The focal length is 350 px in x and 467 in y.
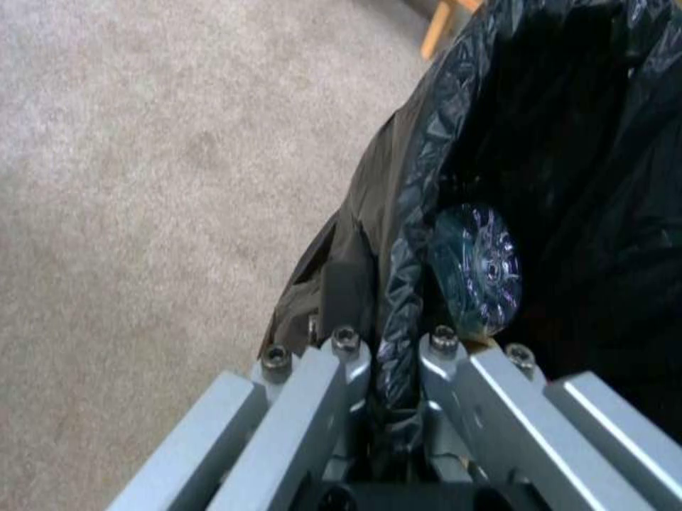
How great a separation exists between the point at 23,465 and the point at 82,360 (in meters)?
0.090

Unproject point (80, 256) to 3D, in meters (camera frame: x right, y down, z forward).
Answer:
(-0.348, 0.001, 0.460)

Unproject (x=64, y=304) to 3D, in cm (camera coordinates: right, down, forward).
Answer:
(-34.7, 4.5, 43.1)

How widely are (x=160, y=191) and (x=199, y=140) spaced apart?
105mm

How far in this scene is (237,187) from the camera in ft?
1.921

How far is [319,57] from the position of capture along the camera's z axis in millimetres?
811

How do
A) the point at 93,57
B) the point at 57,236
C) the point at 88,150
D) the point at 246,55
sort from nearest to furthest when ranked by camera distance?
the point at 57,236
the point at 88,150
the point at 93,57
the point at 246,55

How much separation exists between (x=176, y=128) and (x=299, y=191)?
0.227 m

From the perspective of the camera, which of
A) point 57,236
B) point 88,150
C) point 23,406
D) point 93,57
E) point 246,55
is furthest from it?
point 246,55

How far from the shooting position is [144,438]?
39.9 centimetres

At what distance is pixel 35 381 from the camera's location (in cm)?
38.9

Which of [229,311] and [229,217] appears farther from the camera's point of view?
[229,217]

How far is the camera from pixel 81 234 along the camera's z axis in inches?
18.62

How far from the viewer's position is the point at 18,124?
512 mm

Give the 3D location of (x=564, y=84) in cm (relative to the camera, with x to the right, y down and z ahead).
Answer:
(10.4, -5.9, 15.9)

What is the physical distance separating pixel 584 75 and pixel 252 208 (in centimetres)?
49.5

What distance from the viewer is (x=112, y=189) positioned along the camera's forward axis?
51.4 centimetres

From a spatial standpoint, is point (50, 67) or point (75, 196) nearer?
point (75, 196)

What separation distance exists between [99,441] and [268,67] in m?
0.593

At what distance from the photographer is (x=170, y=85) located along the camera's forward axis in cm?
63.3

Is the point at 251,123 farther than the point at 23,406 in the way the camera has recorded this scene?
Yes

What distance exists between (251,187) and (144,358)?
0.859 feet

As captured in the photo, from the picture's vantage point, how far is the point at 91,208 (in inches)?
19.39
